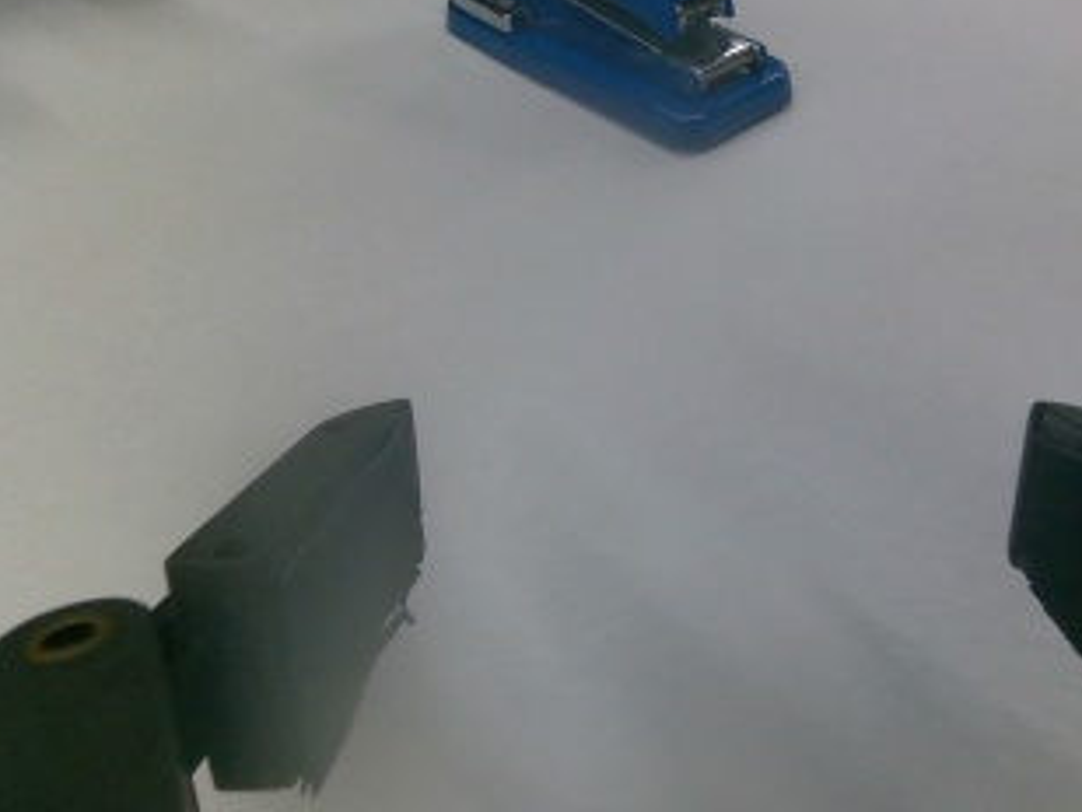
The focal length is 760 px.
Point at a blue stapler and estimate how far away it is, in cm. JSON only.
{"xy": [614, 33], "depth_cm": 23.4}
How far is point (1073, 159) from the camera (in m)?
0.213
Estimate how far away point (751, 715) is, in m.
0.120
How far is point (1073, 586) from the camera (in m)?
0.083
